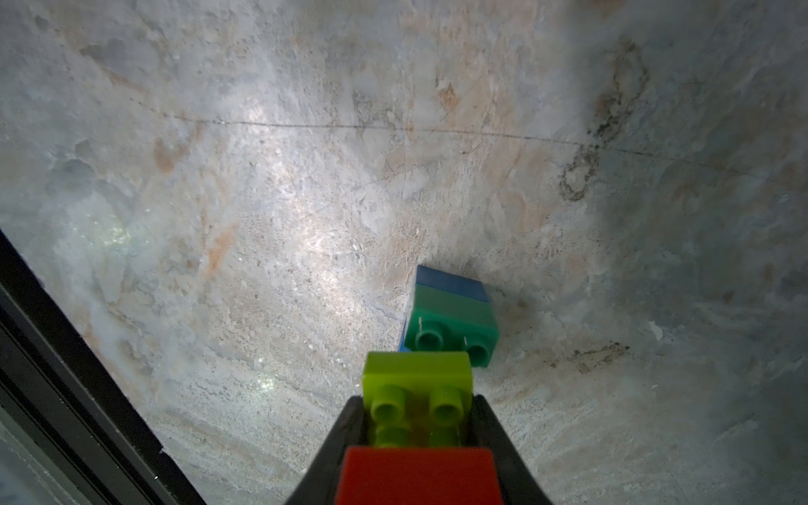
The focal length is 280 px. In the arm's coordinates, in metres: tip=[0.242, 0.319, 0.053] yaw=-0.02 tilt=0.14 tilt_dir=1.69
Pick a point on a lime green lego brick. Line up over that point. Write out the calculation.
Lime green lego brick: at (417, 372)
Where the gripper would land: (410, 411)
Gap right in the image ≈ 0.003 m
Gap up in the image ≈ 0.023 m
Image right, in the arm's axes = (cos(yaw), sin(yaw)) = (cos(-0.02), sin(-0.02)) = (1.000, -0.020)
Image up, in the arm's axes = (-sin(yaw), cos(yaw)) = (0.020, 1.000)
Move = gap right × image right + gap up × image up = 0.003 × (1.000, -0.020) + 0.023 × (0.020, 1.000) = (0.003, 0.023) m
New position = tip + move = (0.242, 0.319) + (0.003, 0.023) = (0.245, 0.342) m
Distance to move = √(0.003² + 0.023²) = 0.023 m
Lined up before the move (within 0.02 m)? 0.023 ≥ 0.02, so no
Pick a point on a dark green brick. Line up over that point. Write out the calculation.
Dark green brick: at (452, 322)
Where the gripper would land: (410, 411)
Gap right in the image ≈ 0.016 m
Gap up in the image ≈ 0.021 m
Image right, in the arm's axes = (cos(yaw), sin(yaw)) = (cos(-0.02), sin(-0.02)) = (1.000, -0.020)
Image up, in the arm's axes = (-sin(yaw), cos(yaw)) = (0.020, 1.000)
Move = gap right × image right + gap up × image up = 0.016 × (1.000, -0.020) + 0.021 × (0.020, 1.000) = (0.016, 0.021) m
New position = tip + move = (0.242, 0.319) + (0.016, 0.021) = (0.258, 0.340) m
Distance to move = √(0.016² + 0.021²) = 0.026 m
Lined up before the move (within 0.02 m)? 0.026 ≥ 0.02, so no
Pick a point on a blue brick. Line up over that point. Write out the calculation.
Blue brick: at (452, 282)
Where the gripper would land: (410, 411)
Gap right in the image ≈ 0.017 m
Gap up in the image ≈ 0.025 m
Image right, in the arm's axes = (cos(yaw), sin(yaw)) = (cos(-0.02), sin(-0.02)) = (1.000, -0.020)
Image up, in the arm's axes = (-sin(yaw), cos(yaw)) = (0.020, 1.000)
Move = gap right × image right + gap up × image up = 0.017 × (1.000, -0.020) + 0.025 × (0.020, 1.000) = (0.018, 0.025) m
New position = tip + move = (0.242, 0.319) + (0.018, 0.025) = (0.260, 0.344) m
Distance to move = √(0.018² + 0.025²) = 0.031 m
Lined up before the move (within 0.02 m)? 0.031 ≥ 0.02, so no
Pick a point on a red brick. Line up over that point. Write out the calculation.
Red brick: at (417, 477)
Where the gripper would land: (410, 411)
Gap right in the image ≈ 0.003 m
Gap up in the image ≈ 0.022 m (measured in the arm's xy plane; from this camera angle, the point appears below the landing spot)
Image right, in the arm's axes = (cos(yaw), sin(yaw)) = (cos(-0.02), sin(-0.02)) = (1.000, -0.020)
Image up, in the arm's axes = (-sin(yaw), cos(yaw)) = (0.020, 1.000)
Move = gap right × image right + gap up × image up = 0.003 × (1.000, -0.020) + 0.022 × (0.020, 1.000) = (0.003, 0.022) m
New position = tip + move = (0.242, 0.319) + (0.003, 0.022) = (0.245, 0.341) m
Distance to move = √(0.003² + 0.022²) = 0.022 m
Lined up before the move (within 0.02 m)? 0.022 ≥ 0.02, so no
